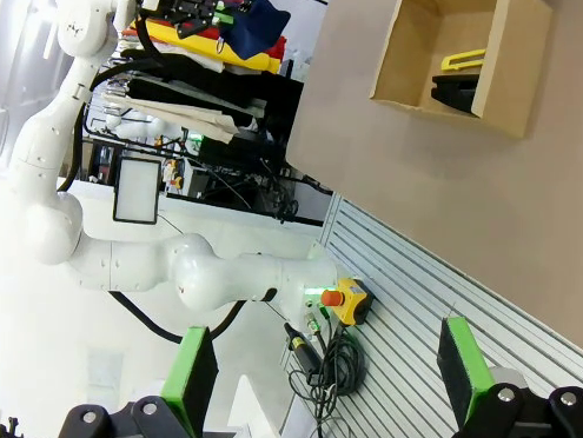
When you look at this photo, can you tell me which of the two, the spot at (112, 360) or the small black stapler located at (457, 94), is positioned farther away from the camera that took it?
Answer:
the spot at (112, 360)
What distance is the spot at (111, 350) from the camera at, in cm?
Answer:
162.8 centimetres
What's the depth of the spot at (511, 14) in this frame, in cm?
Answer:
40.0 centimetres
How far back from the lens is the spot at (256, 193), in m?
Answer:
3.657 metres
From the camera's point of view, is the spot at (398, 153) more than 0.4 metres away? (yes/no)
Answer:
yes
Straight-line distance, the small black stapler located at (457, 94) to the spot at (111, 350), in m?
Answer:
1.634 metres
